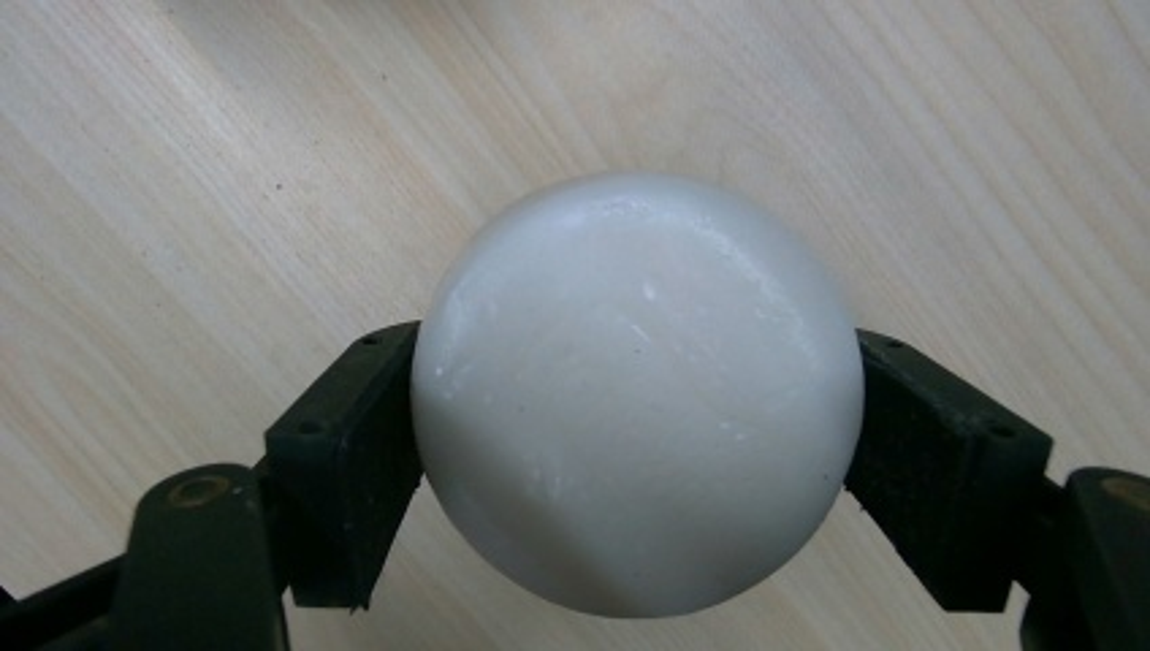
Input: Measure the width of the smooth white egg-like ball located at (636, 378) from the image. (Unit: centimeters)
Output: 6.2
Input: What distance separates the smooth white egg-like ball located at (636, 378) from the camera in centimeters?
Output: 7.5
